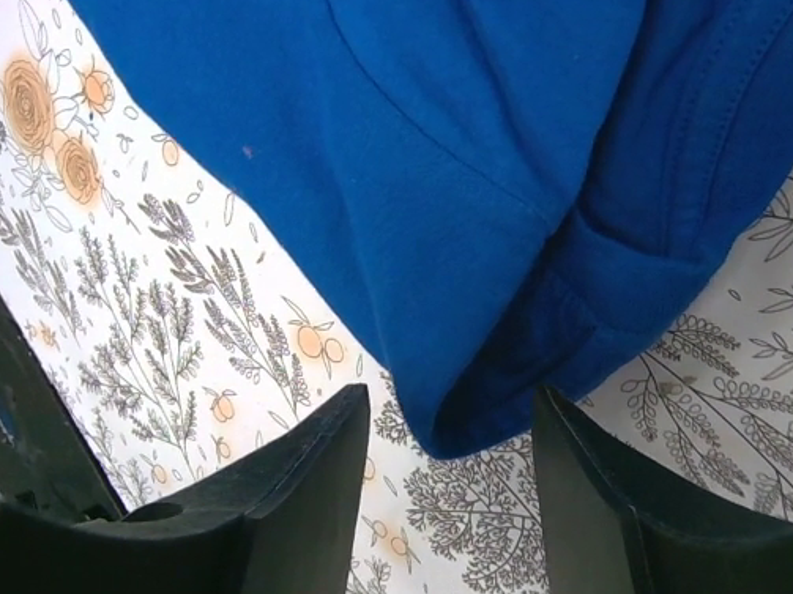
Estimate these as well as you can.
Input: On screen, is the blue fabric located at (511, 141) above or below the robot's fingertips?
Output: Above.
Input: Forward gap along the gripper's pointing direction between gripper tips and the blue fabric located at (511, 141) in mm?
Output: Roughly 38 millimetres.
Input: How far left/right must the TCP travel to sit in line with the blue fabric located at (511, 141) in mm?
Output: 14 millimetres right.
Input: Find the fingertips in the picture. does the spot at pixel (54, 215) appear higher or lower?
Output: Higher.
